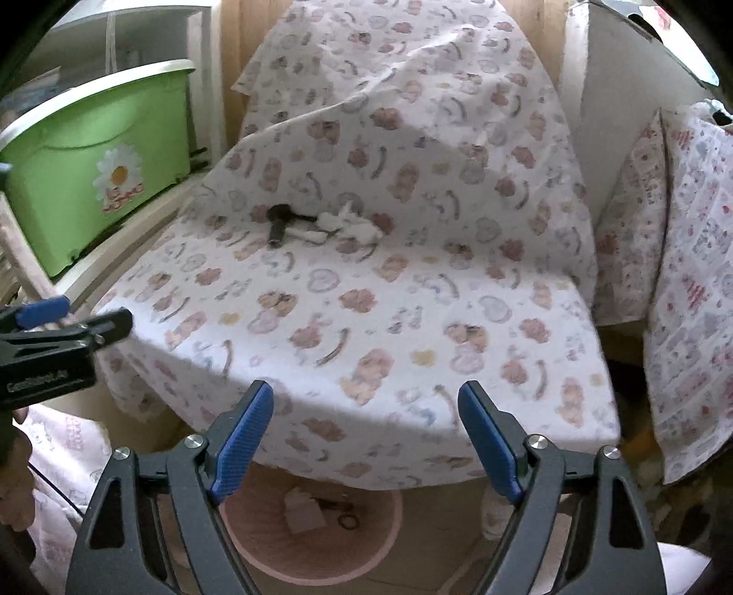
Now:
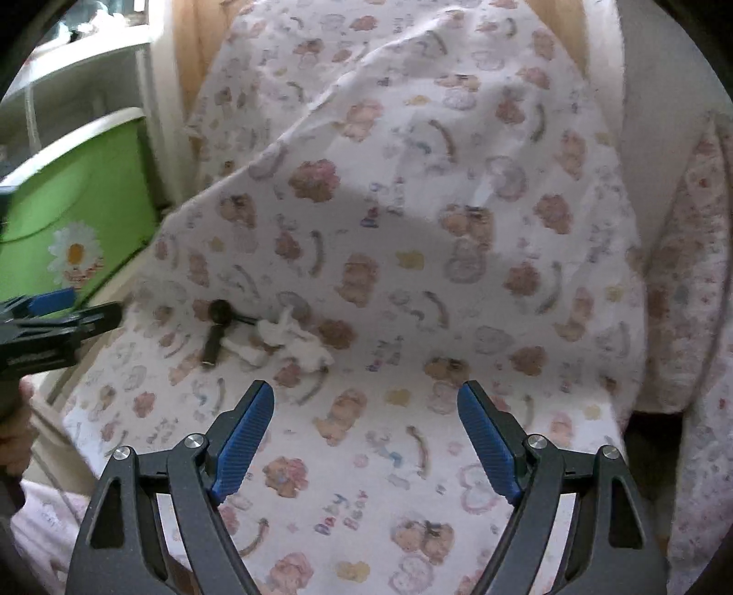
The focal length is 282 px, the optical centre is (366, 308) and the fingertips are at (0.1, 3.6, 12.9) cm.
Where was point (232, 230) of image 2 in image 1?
[315, 145]
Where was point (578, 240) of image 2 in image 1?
[539, 173]
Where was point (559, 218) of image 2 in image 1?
[526, 159]
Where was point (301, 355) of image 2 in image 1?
[357, 233]
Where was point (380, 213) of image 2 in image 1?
[426, 140]
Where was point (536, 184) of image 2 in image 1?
[513, 139]
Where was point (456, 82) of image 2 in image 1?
[467, 78]
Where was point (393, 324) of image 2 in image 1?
[423, 215]
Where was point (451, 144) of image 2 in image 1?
[464, 112]
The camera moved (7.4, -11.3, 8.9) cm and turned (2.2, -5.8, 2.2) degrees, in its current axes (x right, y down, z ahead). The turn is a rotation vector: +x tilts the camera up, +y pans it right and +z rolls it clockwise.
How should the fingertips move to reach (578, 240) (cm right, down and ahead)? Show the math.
Match in image 1: (539, 173)
Lens distortion: too large to triangulate
Estimated depth ≈ 15.9 cm
Right of the camera ≈ 15.6 cm
Down from the camera ≈ -5.0 cm
Offset = (right, down, depth) - fingertips = (15.6, -5.0, 15.9) - (0.1, 3.6, 12.9) = (15.5, -8.6, 3.0) cm
If I closed now, would that point be between the fingertips? no
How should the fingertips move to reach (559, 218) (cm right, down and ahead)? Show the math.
Match in image 1: (526, 159)
Lens distortion: too large to triangulate
Estimated depth ≈ 16.0 cm
Right of the camera ≈ 13.9 cm
Down from the camera ≈ -6.5 cm
Offset = (right, down, depth) - fingertips = (13.9, -6.5, 16.0) - (0.1, 3.6, 12.9) = (13.8, -10.1, 3.1) cm
If I closed now, would that point be between the fingertips? no
